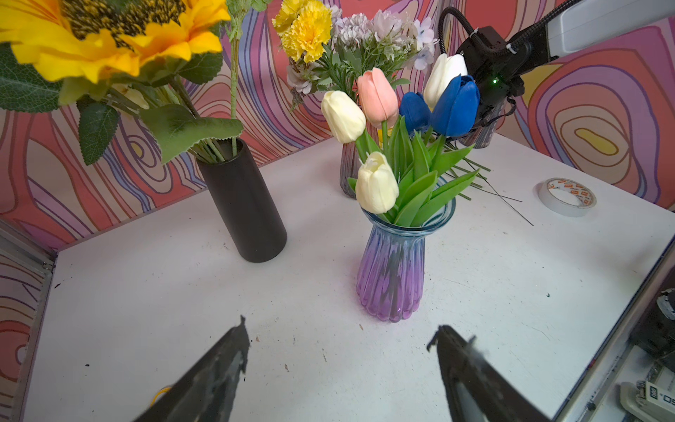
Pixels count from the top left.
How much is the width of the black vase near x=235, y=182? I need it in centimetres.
8.1

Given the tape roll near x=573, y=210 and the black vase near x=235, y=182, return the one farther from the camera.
tape roll

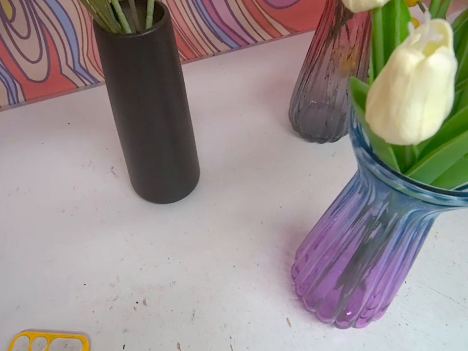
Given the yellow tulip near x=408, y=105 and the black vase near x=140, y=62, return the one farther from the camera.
black vase

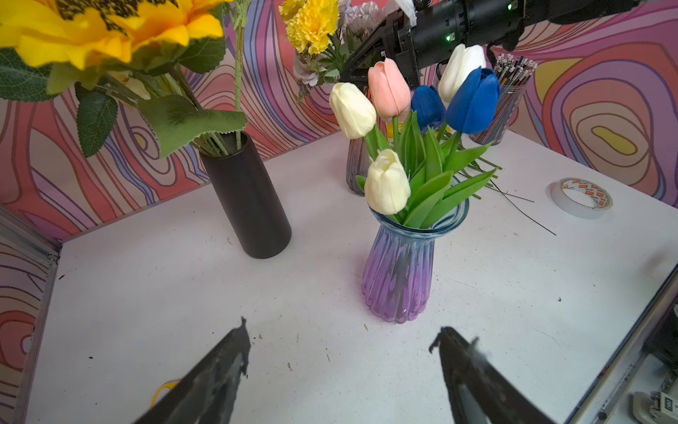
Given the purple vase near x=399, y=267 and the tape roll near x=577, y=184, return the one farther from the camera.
tape roll

